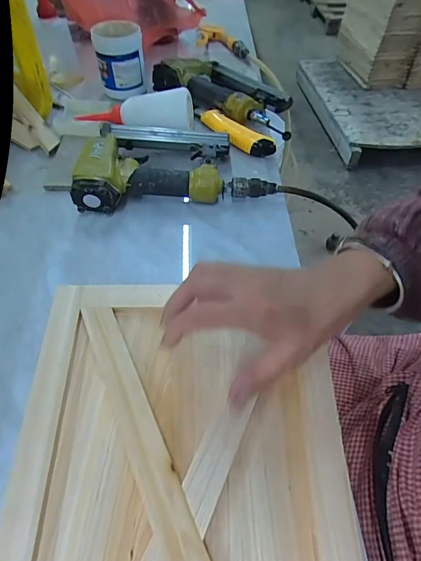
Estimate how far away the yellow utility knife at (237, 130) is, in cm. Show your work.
Opposite edges: (198, 115), (274, 153)
Actual span across the line of sight ≈ 12.8 cm
Span in the image = √((274 − 198)² + (153 − 115)²) = 85 px
Focal length ≈ 370 px
Distance = focal length × actual span ÷ span in the image = 370 × 12.8 ÷ 85 = 55.7 cm
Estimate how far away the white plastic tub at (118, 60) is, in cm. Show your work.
Opposite edges: (109, 20), (127, 98)
Actual span across the line of sight ≈ 13.2 cm
Span in the image = √((127 − 109)² + (98 − 20)²) = 80 px
Distance = focal length × actual span ÷ span in the image = 370 × 13.2 ÷ 80 = 61.0 cm
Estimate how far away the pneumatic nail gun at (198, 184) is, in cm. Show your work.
Opposite edges: (70, 184), (275, 184)
Actual span across the line of sight ≈ 26.7 cm
Span in the image = 275 − 70 = 205 px
Distance = focal length × actual span ÷ span in the image = 370 × 26.7 ÷ 205 = 48.2 cm
